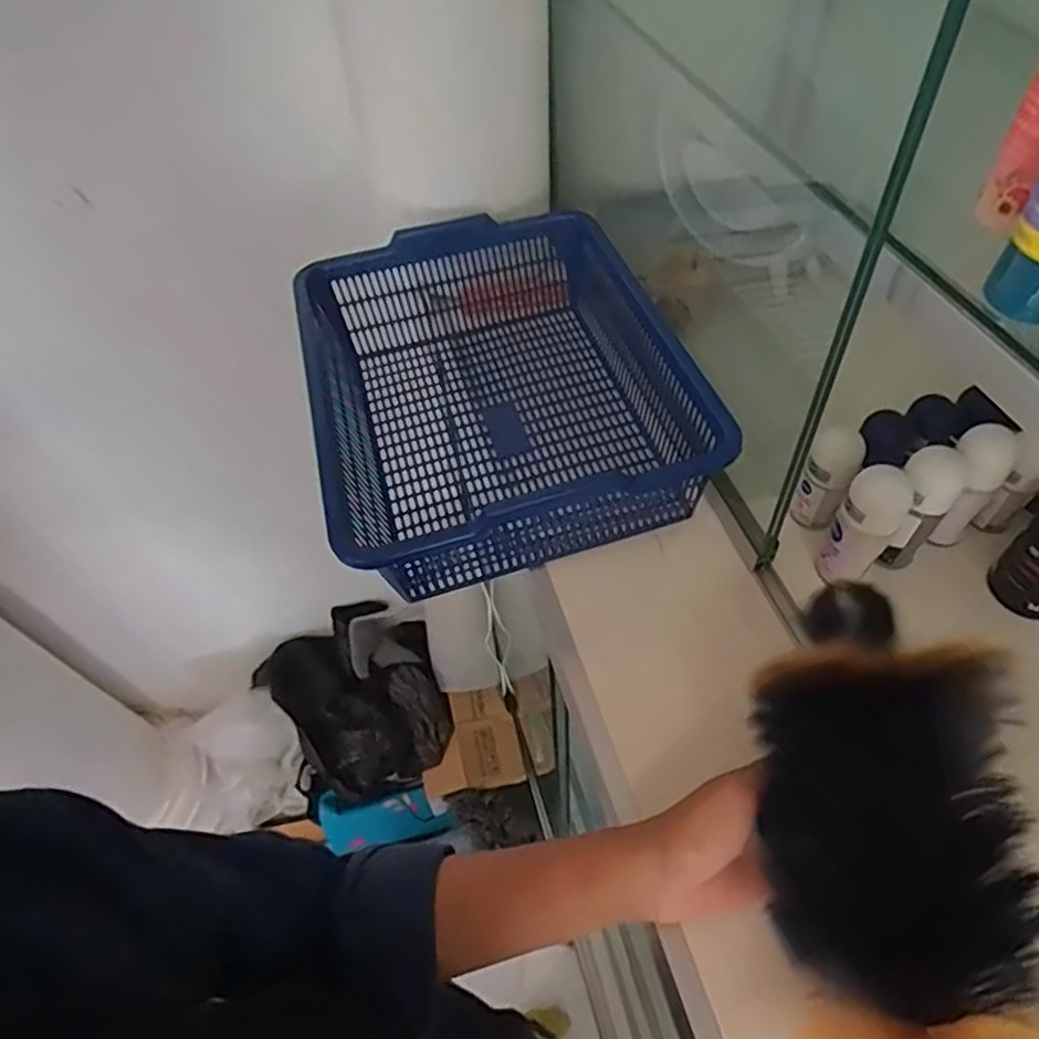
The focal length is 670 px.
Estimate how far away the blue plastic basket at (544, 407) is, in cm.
55.3
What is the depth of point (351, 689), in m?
1.215
